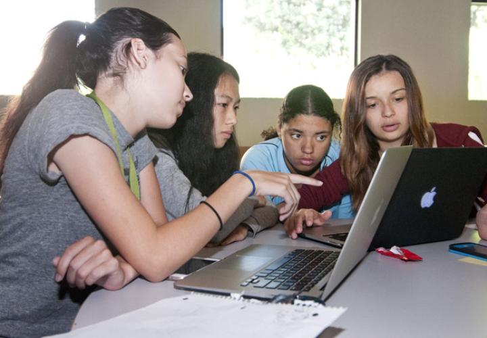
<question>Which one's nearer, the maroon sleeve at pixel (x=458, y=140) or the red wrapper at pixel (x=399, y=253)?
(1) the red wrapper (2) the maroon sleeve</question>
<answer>1</answer>
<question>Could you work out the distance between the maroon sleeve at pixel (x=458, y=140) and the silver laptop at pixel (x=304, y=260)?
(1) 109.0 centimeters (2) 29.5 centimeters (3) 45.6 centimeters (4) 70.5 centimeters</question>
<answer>4</answer>
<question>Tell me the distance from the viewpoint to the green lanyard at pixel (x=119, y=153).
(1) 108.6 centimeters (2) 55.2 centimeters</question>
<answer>1</answer>
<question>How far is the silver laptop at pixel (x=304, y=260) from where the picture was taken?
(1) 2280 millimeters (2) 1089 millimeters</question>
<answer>2</answer>
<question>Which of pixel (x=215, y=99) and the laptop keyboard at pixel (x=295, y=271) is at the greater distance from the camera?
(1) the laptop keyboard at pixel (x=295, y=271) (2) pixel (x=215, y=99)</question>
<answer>2</answer>
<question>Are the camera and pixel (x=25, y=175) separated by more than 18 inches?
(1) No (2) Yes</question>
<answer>2</answer>
